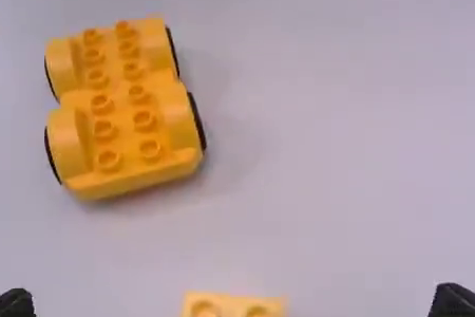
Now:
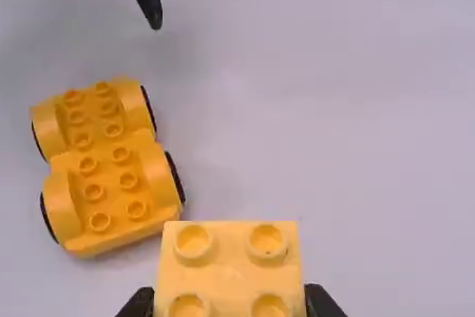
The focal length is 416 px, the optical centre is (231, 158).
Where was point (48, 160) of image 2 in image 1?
[58, 97]
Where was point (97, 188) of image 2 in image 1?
[108, 126]
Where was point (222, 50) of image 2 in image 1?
[254, 6]
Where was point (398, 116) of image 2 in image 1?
[450, 77]
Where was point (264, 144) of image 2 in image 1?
[296, 99]
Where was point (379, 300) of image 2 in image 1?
[425, 271]
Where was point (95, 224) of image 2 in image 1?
[102, 161]
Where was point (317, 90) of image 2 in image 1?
[357, 48]
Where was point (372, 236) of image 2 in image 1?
[417, 200]
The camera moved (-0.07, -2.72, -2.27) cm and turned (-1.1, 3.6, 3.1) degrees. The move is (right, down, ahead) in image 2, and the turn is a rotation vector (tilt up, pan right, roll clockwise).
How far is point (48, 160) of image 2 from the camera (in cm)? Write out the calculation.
Same point in image 1: (58, 97)
Lens distortion: small
Corrected for the turn = (58, 97) rotated by (1.1, -3.6, -3.1) degrees = (23, 97)
Shift in y = 97 - 160 = -63 px
Pixels from centre = 97 - 158 = -61 px
Depth = (focal length · move down - pixels from centre · move ahead) / shift = (416 · (-2.72) - (-61) · (-2.27)) / (-63) = (-1131.52 - 138.47) / (-63) = -1269.99 / (-63) = 20.2 cm
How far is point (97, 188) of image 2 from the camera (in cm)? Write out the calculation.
Same point in image 1: (108, 126)
Lens distortion: small
Corrected for the turn = (108, 126) rotated by (1.1, -3.6, -3.1) degrees = (77, 125)
Shift in y = 125 - 188 = -63 px
Pixels from centre = 125 - 158 = -33 px
Depth = (focal length · move down - pixels from centre · move ahead) / shift = (416 · (-2.72) - (-33) · (-2.27)) / (-63) = (-1131.52 - 74.91) / (-63) = -1206.43 / (-63) = 19.1 cm
